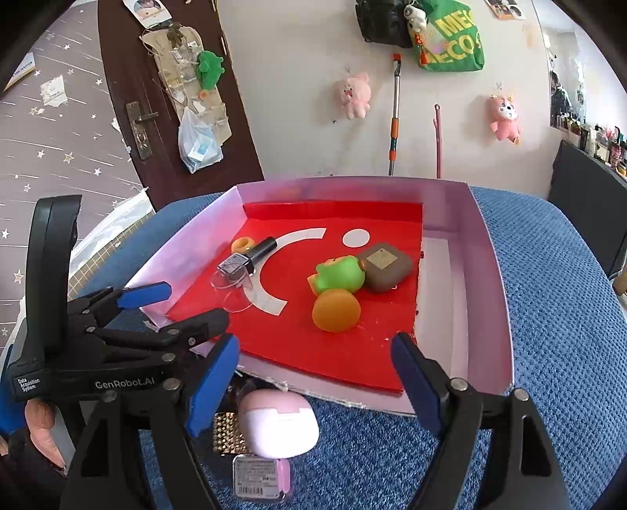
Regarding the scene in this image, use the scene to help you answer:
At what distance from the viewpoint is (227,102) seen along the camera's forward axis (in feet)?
3.373

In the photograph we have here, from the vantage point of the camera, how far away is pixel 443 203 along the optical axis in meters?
0.238

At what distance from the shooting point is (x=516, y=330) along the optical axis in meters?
0.148

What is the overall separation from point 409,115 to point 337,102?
0.369 m

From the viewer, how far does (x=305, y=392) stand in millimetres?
124

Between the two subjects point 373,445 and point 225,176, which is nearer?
point 373,445

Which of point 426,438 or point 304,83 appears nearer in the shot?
point 426,438

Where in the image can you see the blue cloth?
[549, 314]

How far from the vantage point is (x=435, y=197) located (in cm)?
23.7

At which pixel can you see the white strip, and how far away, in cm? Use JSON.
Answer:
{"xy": [455, 314], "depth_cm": 17.9}

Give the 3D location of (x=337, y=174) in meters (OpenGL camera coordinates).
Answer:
(0.137, 0.572, -1.317)

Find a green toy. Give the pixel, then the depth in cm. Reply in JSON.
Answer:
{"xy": [339, 275], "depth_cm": 19.1}

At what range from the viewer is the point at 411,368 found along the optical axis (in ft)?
0.277

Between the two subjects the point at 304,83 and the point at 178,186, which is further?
the point at 304,83

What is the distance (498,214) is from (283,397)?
0.362 meters

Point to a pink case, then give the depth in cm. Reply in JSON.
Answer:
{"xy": [278, 424], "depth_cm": 11.5}

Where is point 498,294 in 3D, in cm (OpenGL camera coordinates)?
(11.0, -1.3, -11.3)

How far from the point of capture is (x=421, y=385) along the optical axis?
7.4cm

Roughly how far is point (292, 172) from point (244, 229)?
1.198 meters

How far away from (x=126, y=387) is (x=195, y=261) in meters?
0.219

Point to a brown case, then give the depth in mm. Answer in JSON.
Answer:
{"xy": [386, 267], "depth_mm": 209}

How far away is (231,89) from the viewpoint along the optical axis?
1.018 meters
